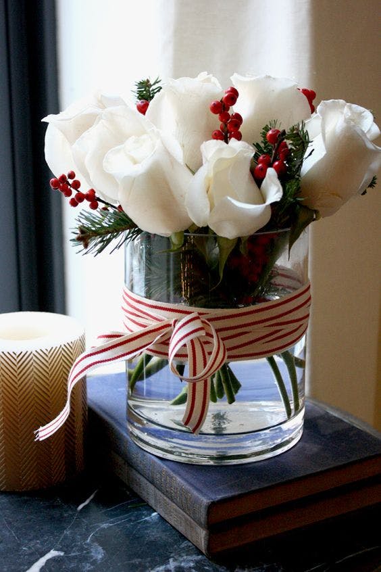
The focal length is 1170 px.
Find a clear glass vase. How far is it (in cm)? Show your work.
Position in the image: (237, 384)
Edge pixels: (215, 236), (219, 463)
Apparent size = √((219 − 215)² + (463 − 236)²) = 227 px
True size ≈ 15.7 cm
Depth = focal length × true size / apparent size = 1170 × 15.7 / 227 = 80.9 cm
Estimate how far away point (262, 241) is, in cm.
76.4
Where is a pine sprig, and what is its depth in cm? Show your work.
Position in the image: (103, 230)
Edge pixels: (73, 233), (138, 228)
Apparent size = √((138 − 73)² + (233 − 228)²) = 65 px
True size ≈ 4.5 cm
Depth = focal length × true size / apparent size = 1170 × 4.5 / 65 = 81.0 cm
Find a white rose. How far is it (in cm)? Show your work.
Position in the image: (151, 182)
Edge pixels: (131, 136), (171, 232)
Apparent size = √((171 − 131)² + (232 − 136)²) = 104 px
True size ≈ 6.5 cm
Depth = focal length × true size / apparent size = 1170 × 6.5 / 104 = 73.1 cm
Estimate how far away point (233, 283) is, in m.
0.785
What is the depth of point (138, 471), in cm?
83.8
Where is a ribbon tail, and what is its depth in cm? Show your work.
Position in the image: (100, 359)
Edge pixels: (34, 432), (167, 321)
Apparent size = √((167 − 34)² + (432 − 321)²) = 173 px
True size ≈ 11.8 cm
Depth = focal length × true size / apparent size = 1170 × 11.8 / 173 = 79.8 cm
